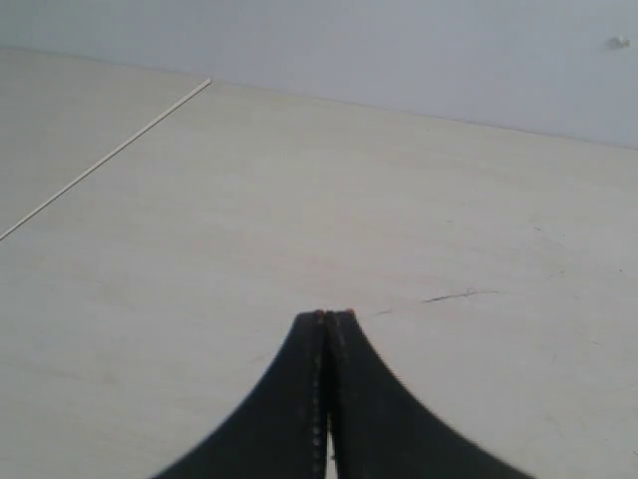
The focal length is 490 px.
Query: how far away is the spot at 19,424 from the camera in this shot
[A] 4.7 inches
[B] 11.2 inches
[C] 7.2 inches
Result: B
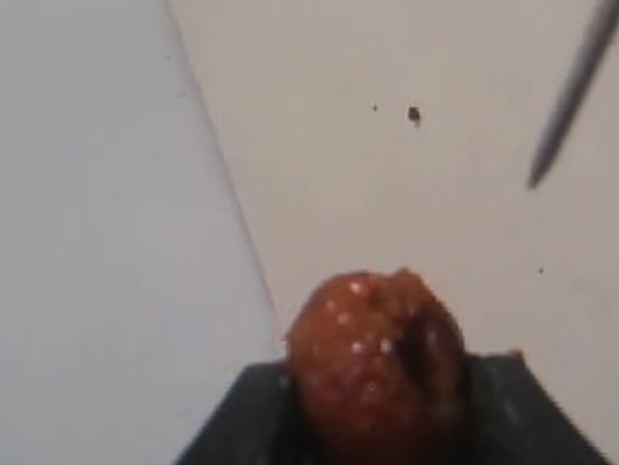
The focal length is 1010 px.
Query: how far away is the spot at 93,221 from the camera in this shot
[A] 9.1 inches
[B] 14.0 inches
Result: B
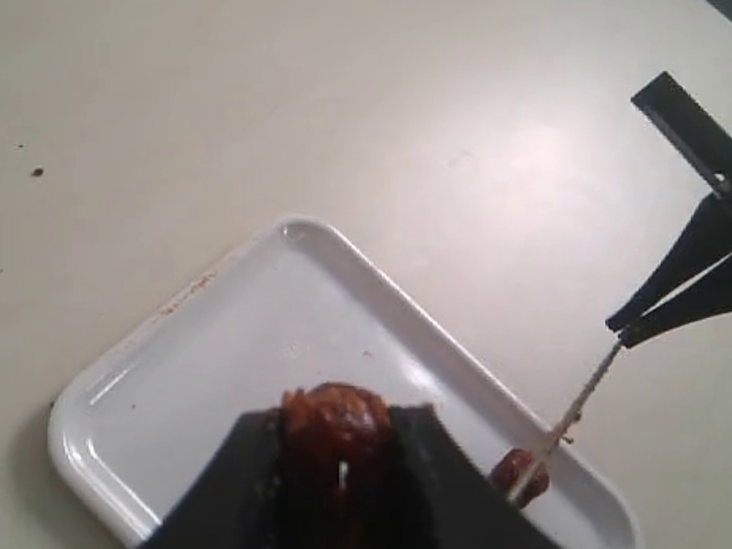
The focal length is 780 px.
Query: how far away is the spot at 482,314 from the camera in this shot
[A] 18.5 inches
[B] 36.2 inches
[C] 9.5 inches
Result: A
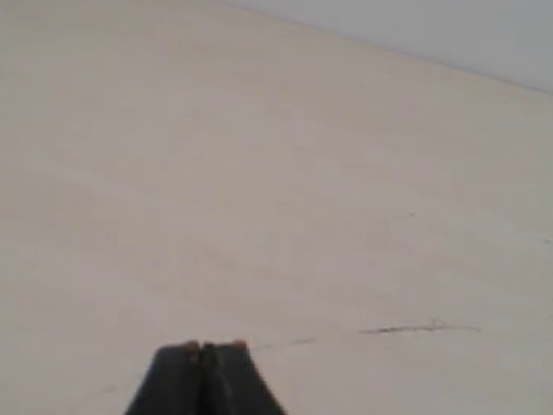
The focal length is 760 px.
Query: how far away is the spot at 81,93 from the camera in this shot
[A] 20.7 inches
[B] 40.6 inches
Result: A
